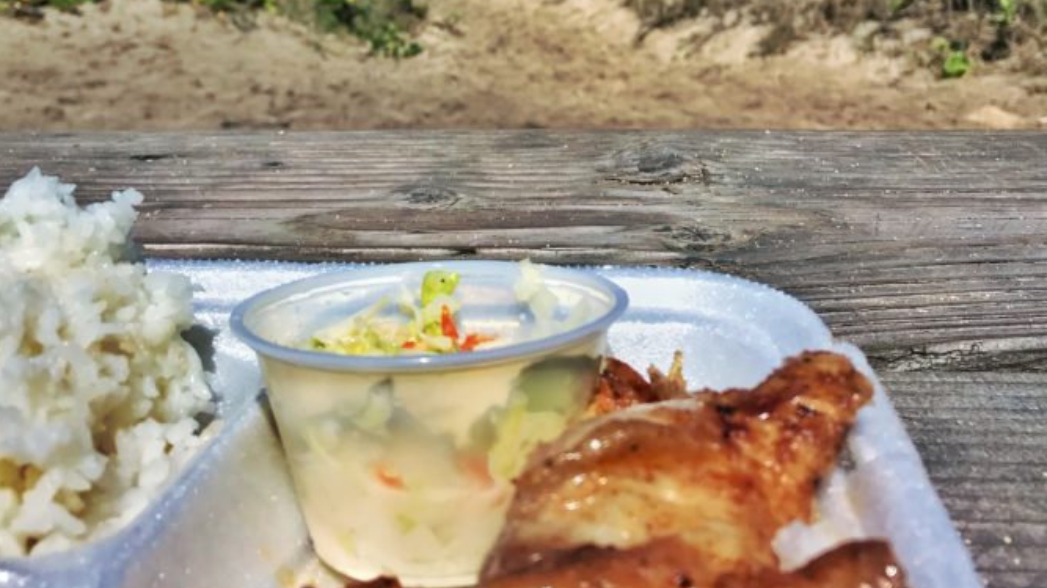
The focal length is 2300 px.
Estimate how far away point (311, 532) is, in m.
0.424
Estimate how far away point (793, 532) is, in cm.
41.8
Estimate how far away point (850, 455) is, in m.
0.419
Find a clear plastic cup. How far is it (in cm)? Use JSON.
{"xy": [424, 410], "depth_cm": 42.1}
